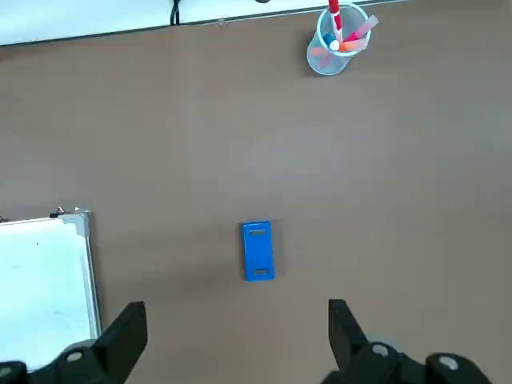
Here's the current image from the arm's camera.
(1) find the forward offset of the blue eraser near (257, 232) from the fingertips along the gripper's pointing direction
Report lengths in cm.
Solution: 40.4
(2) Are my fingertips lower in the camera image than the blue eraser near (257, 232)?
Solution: yes
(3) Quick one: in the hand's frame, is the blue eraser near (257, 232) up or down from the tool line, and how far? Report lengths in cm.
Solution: down 6.4
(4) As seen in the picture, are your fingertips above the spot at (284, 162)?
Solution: no
